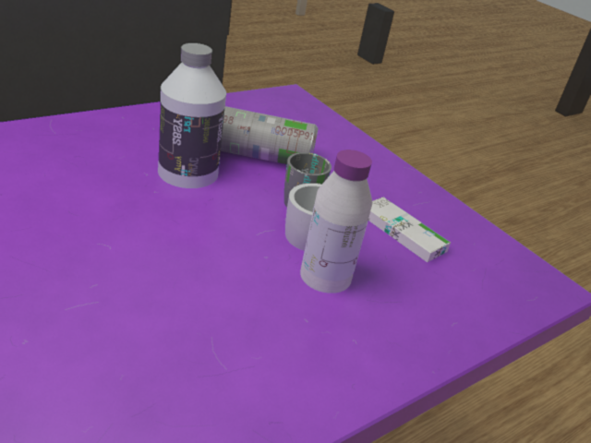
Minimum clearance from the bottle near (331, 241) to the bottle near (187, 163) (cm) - 16cm
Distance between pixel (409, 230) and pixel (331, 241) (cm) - 15cm
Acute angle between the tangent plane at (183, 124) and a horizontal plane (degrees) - 90°
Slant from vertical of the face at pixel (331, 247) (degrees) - 0°
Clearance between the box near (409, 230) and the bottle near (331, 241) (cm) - 8cm
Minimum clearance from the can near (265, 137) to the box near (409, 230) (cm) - 9cm
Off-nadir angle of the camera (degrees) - 56°
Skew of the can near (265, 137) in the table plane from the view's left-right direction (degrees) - 7°
